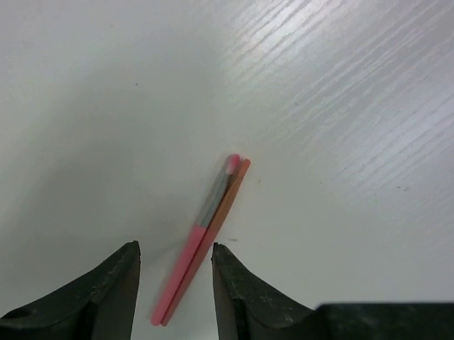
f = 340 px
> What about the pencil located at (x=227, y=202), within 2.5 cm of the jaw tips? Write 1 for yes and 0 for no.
0
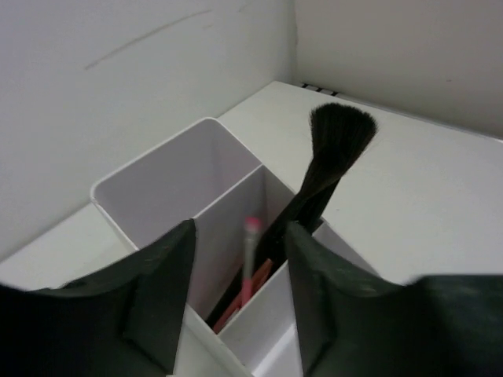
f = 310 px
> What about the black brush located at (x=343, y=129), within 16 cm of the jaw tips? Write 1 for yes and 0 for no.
1
